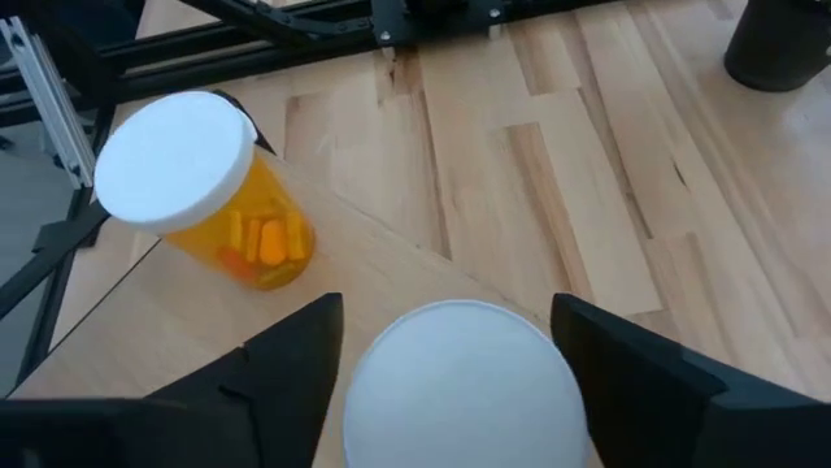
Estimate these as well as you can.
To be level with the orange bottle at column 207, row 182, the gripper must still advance 1.4 cm.
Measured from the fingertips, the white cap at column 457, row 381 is 3.3 cm away.
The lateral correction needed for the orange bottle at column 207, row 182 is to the left.
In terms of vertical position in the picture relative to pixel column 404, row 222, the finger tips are further down.
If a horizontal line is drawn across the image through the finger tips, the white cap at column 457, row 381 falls below it.
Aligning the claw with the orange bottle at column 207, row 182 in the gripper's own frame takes 6.5 cm left and 3.0 cm up.
